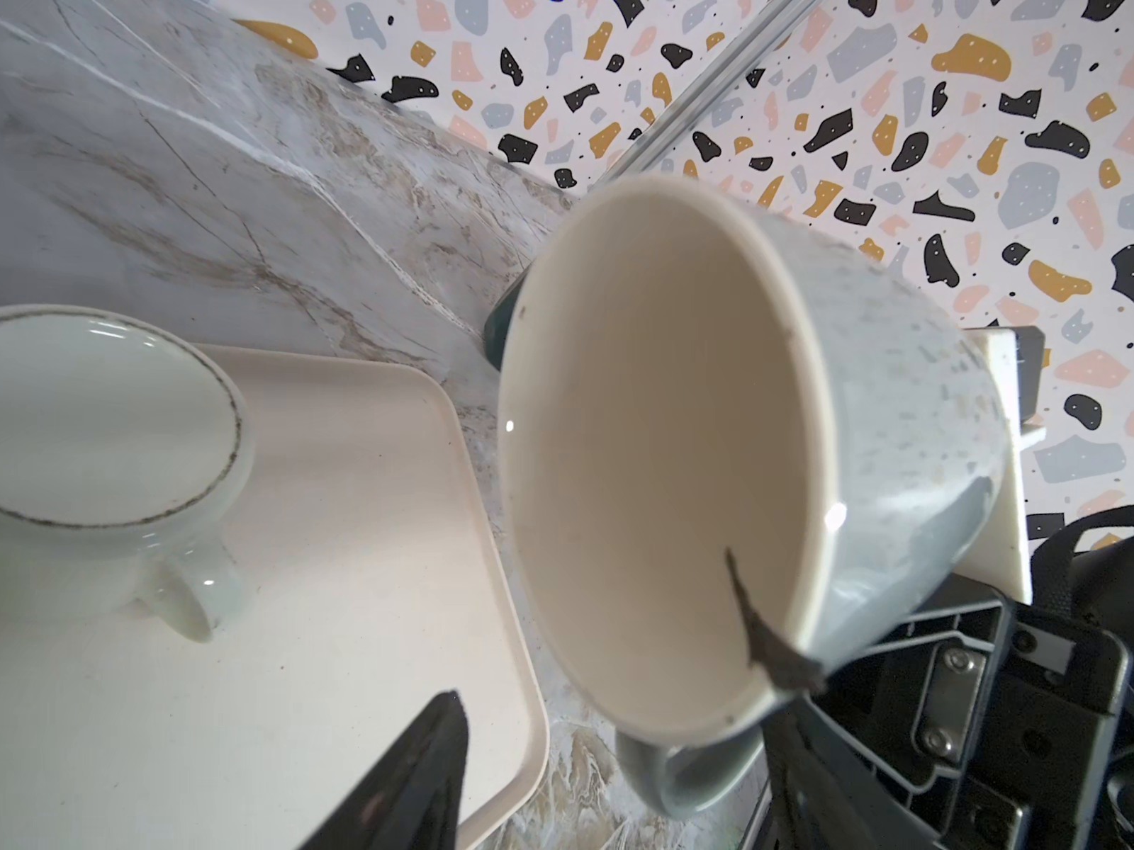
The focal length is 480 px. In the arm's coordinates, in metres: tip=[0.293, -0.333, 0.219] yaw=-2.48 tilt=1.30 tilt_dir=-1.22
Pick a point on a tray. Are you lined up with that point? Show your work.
Tray: at (123, 736)
Going straight down, the gripper lands at: (260, 796)
Offset right in the image: about -0.054 m
Offset up in the image: about 0.014 m
Image right, in the arm's axes = (cos(yaw), sin(yaw)) = (cos(-2.48), sin(-2.48)) = (-0.789, -0.614)
Image up, in the arm's axes = (-sin(yaw), cos(yaw)) = (0.614, -0.789)
Move = offset right * image right + offset up * image up = -0.054 * (-0.789, -0.614) + 0.014 * (0.614, -0.789) = (0.051, 0.022) m
New position = tip + move = (0.293, -0.333) + (0.051, 0.022) = (0.344, -0.311) m
Distance to move = sqrt(0.051^2 + 0.022^2) = 0.056 m
Lined up (within 0.02 m)? 0.056 >= 0.02, so no
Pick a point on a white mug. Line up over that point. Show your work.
White mug: at (99, 440)
Going straight down, the gripper lands at: (260, 796)
Offset right in the image: about -0.102 m
Offset up in the image: about 0.072 m
Image right, in the arm's axes = (cos(yaw), sin(yaw)) = (cos(-2.48), sin(-2.48)) = (-0.789, -0.614)
Image up, in the arm's axes = (-sin(yaw), cos(yaw)) = (0.614, -0.789)
Move = offset right * image right + offset up * image up = -0.102 * (-0.789, -0.614) + 0.072 * (0.614, -0.789) = (0.125, 0.006) m
New position = tip + move = (0.293, -0.333) + (0.125, 0.006) = (0.418, -0.327) m
Distance to move = sqrt(0.125^2 + 0.006^2) = 0.125 m
Already lined up (within 0.02 m)? 0.125 >= 0.02, so no
